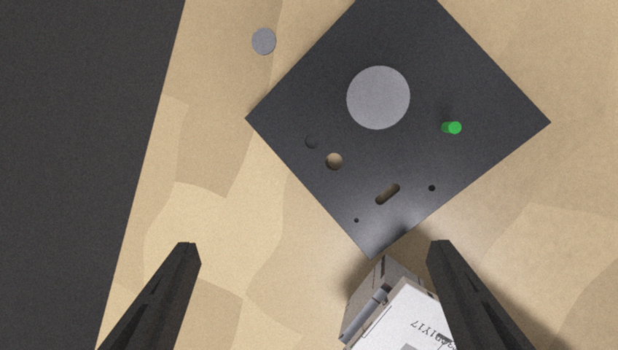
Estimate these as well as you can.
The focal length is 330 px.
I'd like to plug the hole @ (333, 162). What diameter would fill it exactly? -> 14 millimeters
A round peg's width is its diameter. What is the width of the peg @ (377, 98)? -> 44 millimeters
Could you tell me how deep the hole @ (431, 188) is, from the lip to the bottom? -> 7 millimeters
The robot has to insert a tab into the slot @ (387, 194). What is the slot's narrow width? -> 7 millimeters
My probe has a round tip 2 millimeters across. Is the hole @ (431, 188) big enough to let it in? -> yes
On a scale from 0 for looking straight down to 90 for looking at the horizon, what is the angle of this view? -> 16 deg
